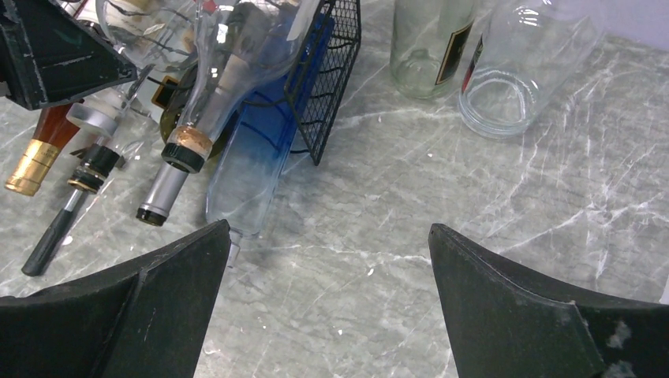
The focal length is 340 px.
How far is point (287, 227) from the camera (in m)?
0.390
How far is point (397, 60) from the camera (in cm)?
39.8
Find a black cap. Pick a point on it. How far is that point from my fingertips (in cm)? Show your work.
Where the fingertips would meet: at (327, 230), depth ≈ 14.9 cm
Black cap: at (180, 157), depth ≈ 24.1 cm
Forward = object depth − fingertip depth = 24.1 − 14.9 = 9.2 cm
Right of the fingertips ≈ -10.8 cm
Down from the fingertips ≈ -4.0 cm
Distance = √(forward² + right² + down²) = √(9.2² + (-10.8)² + (-4.0)²) = 14.7 cm
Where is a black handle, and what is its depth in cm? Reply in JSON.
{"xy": [45, 250], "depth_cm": 39.6}
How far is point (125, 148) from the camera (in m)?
0.446
